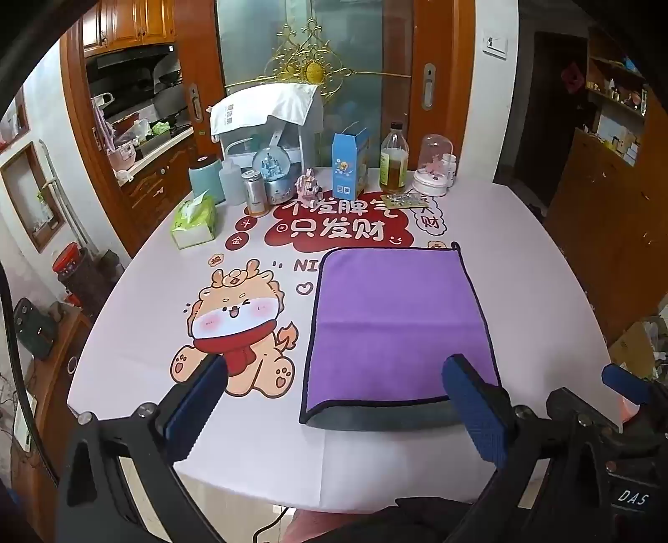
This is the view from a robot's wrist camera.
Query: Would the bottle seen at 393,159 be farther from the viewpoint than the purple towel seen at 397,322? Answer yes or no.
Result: yes
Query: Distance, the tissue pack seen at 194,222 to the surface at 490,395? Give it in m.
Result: 0.614 m
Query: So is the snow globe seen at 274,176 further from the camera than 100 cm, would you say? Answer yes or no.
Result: no
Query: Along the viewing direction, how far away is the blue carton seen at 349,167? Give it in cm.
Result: 58.0 cm
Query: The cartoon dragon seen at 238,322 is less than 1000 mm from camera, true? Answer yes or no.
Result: yes
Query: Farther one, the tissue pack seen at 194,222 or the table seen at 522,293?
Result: the tissue pack
